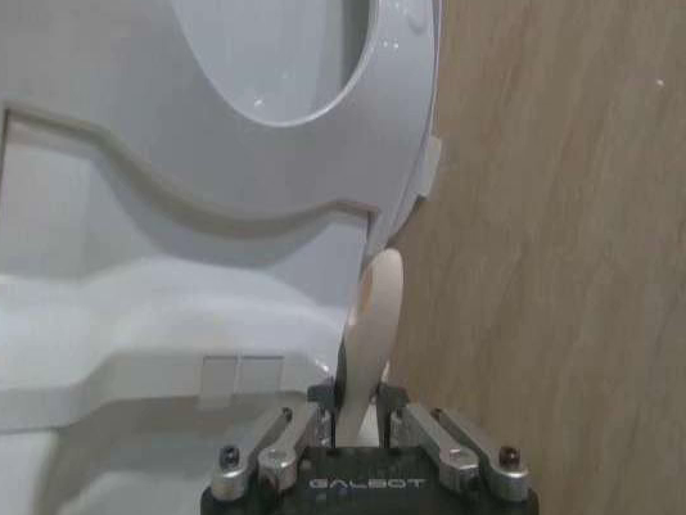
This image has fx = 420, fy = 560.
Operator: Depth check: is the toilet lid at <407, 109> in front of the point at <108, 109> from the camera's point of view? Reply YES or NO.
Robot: NO.
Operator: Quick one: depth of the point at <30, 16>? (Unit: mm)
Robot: 249mm.
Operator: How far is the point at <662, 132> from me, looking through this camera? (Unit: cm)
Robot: 53.6cm.
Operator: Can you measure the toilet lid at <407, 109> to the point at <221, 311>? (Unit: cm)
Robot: 22.5cm.
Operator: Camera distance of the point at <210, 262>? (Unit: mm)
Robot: 375mm.
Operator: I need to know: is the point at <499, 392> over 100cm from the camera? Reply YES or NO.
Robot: NO.
